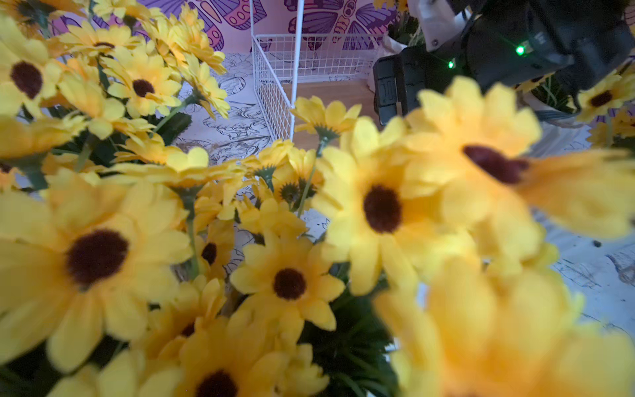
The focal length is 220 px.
the sunflower pot at x=561, y=131 horizontal offset from tool tip ... 13.6 in right
the sunflower pot at x=561, y=131 depth ... 11.9 in
wrist image vertical delta from the gripper axis to the sunflower pot at x=561, y=131 ... 0.9 in up
